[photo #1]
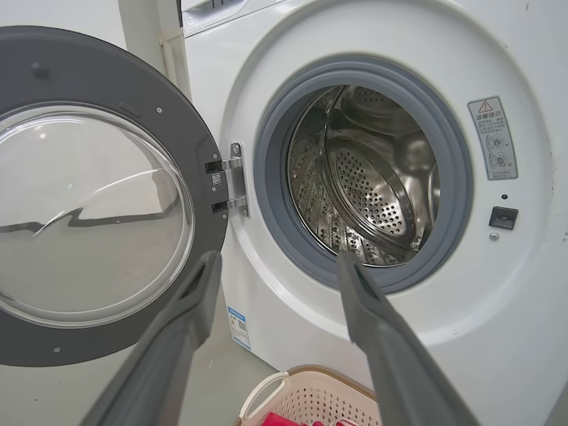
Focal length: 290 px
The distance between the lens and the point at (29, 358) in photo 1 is 386 millimetres.
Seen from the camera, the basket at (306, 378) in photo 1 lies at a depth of 530 millimetres.
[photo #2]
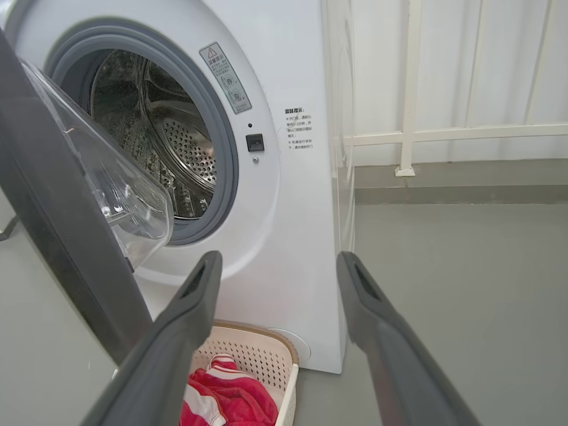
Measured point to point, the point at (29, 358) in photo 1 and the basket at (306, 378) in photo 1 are 456 millimetres apart.
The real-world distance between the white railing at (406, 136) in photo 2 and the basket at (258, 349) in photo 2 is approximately 1046 millimetres.
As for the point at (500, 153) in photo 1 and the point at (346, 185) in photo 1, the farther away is the point at (346, 185) in photo 1.
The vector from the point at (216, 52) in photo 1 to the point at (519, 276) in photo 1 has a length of 529 millimetres.
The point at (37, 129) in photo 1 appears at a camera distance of 348 millimetres.
